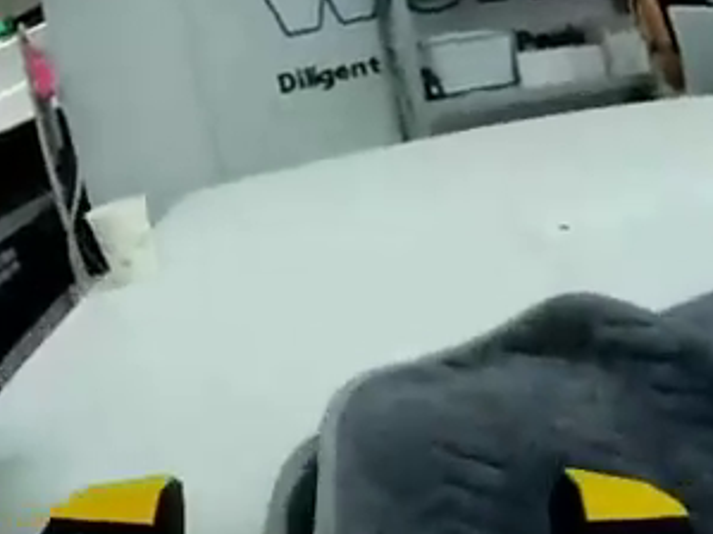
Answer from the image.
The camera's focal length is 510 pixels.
(1) If you measured from the camera, would point <36, 220> or the white table located at <597, 199> be closer?
Solution: the white table located at <597, 199>
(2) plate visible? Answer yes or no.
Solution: no
